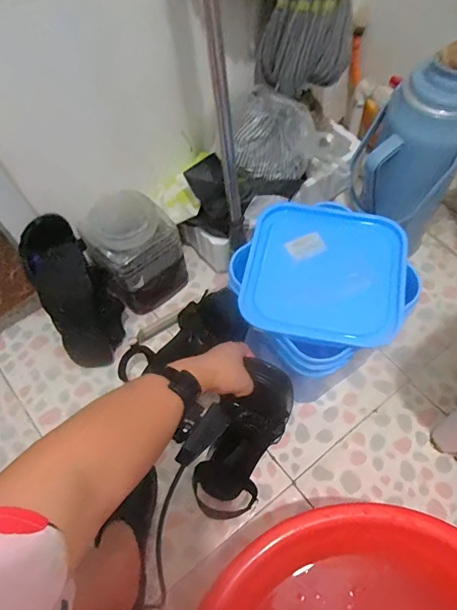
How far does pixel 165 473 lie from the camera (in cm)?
69.7

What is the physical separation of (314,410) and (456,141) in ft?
1.66

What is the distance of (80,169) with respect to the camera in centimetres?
81.0

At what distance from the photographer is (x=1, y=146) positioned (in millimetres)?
713

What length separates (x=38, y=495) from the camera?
10.87 inches

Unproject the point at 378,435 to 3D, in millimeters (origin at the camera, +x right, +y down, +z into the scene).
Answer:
(273, 238, 708)

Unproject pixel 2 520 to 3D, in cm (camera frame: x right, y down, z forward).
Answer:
(-13.1, 12.7, 23.7)

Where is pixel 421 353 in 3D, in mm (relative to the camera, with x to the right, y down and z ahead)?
(385, 99, 793)

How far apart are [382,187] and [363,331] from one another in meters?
0.31

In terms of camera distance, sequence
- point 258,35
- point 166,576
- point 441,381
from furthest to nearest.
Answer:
point 258,35 → point 441,381 → point 166,576

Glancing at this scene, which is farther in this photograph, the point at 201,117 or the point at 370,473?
the point at 201,117

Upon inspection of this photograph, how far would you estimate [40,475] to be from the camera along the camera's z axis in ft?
0.93

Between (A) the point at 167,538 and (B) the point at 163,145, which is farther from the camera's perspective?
(B) the point at 163,145

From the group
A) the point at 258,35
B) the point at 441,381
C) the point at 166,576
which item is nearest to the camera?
the point at 166,576

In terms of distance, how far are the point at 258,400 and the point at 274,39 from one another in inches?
24.69

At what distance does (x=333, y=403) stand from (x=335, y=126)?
2.015 feet

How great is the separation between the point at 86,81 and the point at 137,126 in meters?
0.11

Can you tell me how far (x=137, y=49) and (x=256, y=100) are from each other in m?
0.21

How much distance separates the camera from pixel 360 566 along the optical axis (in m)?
0.57

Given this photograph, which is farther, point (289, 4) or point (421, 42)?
point (421, 42)

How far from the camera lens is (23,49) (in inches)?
26.06

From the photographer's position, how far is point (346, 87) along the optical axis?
41.41 inches

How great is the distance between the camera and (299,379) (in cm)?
73.0
